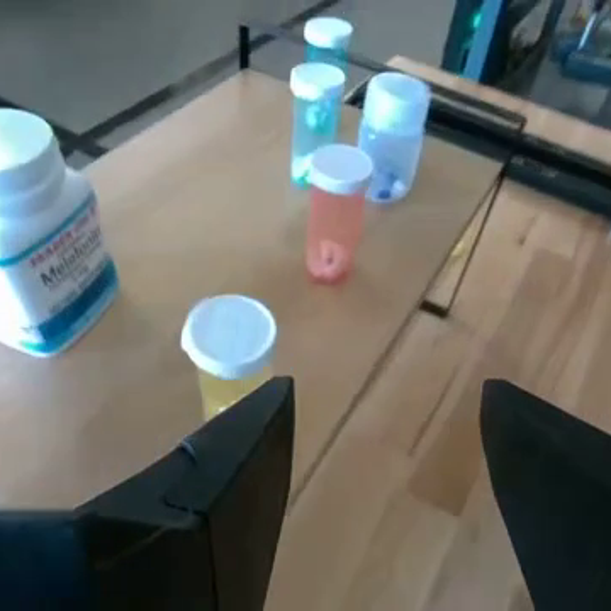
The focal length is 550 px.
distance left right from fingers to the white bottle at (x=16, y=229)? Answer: Left 11.7 centimeters.
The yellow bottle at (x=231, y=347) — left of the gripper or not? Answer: Yes.
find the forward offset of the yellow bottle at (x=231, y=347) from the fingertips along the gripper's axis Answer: 5.0 centimeters.
